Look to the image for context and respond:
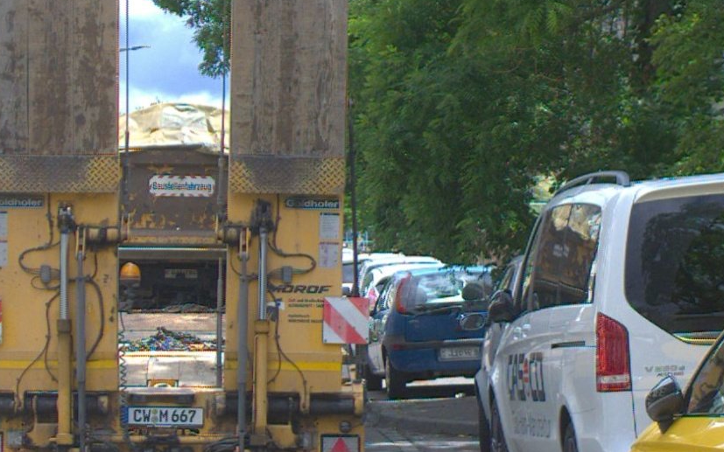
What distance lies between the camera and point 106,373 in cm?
1792

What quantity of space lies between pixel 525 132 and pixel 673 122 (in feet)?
4.69

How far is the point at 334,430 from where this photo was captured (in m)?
18.4

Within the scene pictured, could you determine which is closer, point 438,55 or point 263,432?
point 263,432

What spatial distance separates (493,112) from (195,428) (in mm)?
7651

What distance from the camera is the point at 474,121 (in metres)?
25.7

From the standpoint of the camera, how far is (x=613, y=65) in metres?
27.9

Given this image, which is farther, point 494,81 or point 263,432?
point 494,81

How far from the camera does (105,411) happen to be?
711 inches

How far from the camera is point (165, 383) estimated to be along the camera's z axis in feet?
61.0

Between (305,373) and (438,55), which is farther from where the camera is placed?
(438,55)

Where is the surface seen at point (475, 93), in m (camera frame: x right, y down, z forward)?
(0.95, -1.12, 25.43)

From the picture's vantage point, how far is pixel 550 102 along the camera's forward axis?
25518 mm

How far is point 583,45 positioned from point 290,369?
8.97 meters

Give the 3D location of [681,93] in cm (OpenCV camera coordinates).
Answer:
(278, -114, 2638)

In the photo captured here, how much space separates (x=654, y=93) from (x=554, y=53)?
1214 millimetres

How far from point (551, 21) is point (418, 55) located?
3.80 meters

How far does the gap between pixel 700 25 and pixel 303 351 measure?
33.0ft

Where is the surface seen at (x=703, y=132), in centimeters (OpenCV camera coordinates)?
(289, -79, 2572)

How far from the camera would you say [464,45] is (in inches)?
1049

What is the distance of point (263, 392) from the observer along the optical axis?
1823 centimetres
